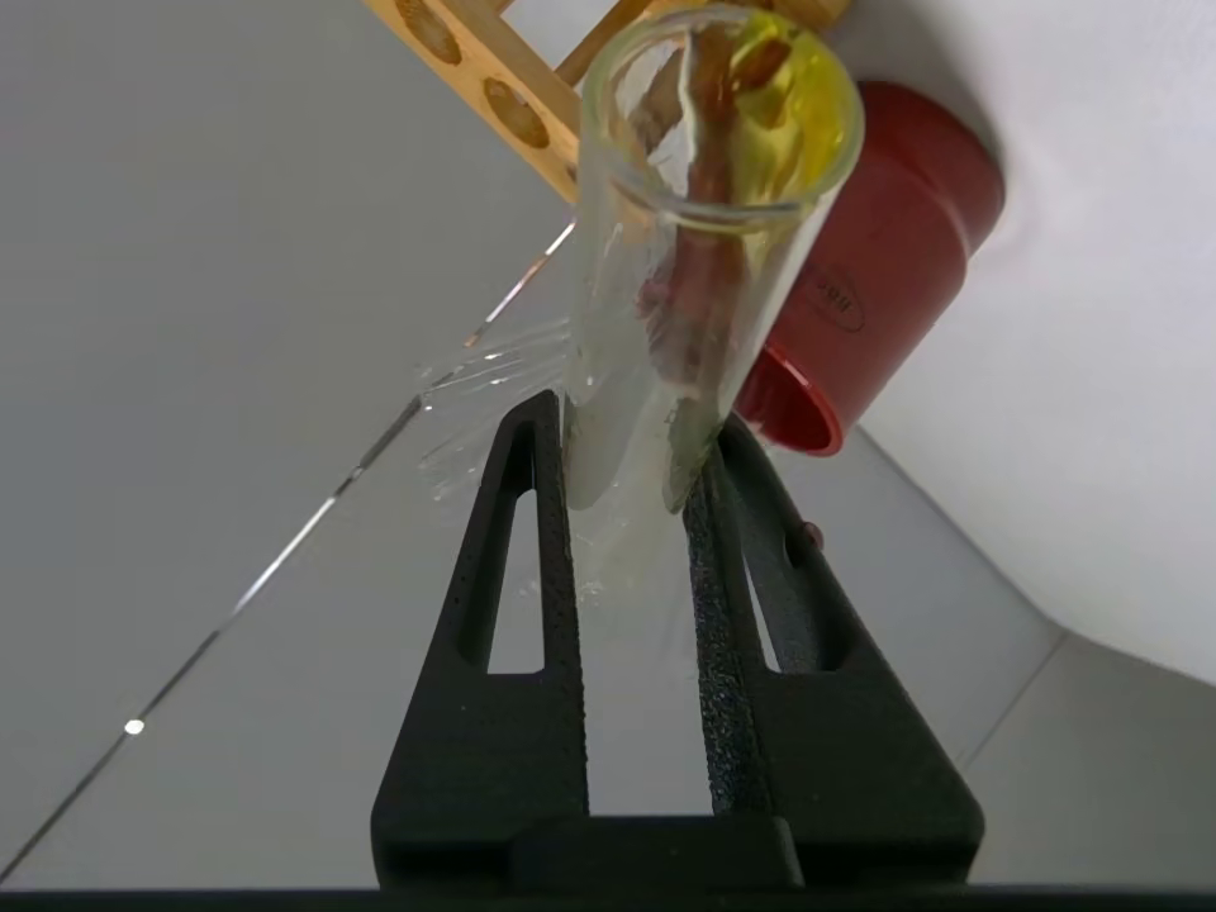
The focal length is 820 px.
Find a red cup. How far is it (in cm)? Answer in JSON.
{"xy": [913, 213], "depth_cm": 22.4}
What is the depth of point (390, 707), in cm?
43.7
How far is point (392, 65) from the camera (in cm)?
39.9
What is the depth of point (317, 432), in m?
0.412
